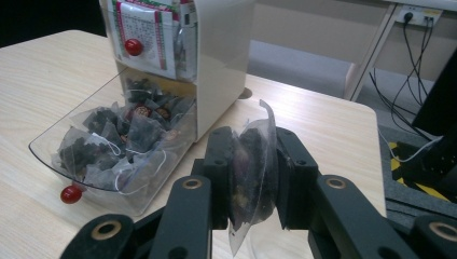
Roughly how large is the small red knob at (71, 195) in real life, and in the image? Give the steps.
Actual size ≈ 1.6 cm
Endpoints: (71, 186), (71, 203)
Apparent size = 203 - 186 = 17 px
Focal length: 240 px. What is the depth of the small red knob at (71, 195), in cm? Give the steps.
Depth = focal length * actual size / apparent size = 240 * 1.6 / 17 = 22.6 cm
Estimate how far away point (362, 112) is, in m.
0.432
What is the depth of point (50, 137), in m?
0.242
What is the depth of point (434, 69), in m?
1.276
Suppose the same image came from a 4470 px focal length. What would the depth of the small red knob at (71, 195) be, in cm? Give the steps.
Depth = focal length * actual size / apparent size = 4470 * 1.6 / 17 = 420.7 cm
